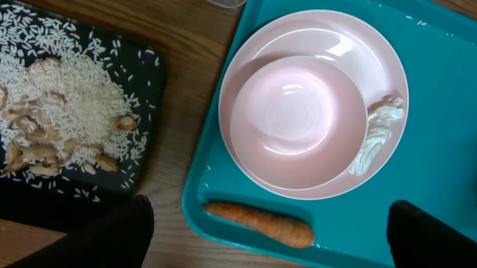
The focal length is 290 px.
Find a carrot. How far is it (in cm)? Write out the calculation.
Pixel: (281, 228)
Edges: (217, 202), (313, 240)
Apparent size = √((313 − 217)² + (240 − 202)²) = 103 px
Real size ≈ 10.9 cm
Depth = focal length × real size ÷ apparent size = 290 × 10.9 ÷ 103 = 30.7 cm
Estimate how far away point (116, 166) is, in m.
0.283
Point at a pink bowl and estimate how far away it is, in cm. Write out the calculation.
Pixel: (299, 108)
Edges: (230, 123), (367, 123)
Apparent size = 367 − 230 = 137 px
Real size ≈ 12.4 cm
Depth = focal length × real size ÷ apparent size = 290 × 12.4 ÷ 137 = 26.2 cm
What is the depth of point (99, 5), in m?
0.262
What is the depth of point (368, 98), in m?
0.294
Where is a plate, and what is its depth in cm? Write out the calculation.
Pixel: (327, 35)
Edges: (219, 104), (408, 104)
Apparent size = 408 − 219 = 189 px
Real size ≈ 18.5 cm
Depth = focal length × real size ÷ apparent size = 290 × 18.5 ÷ 189 = 28.4 cm
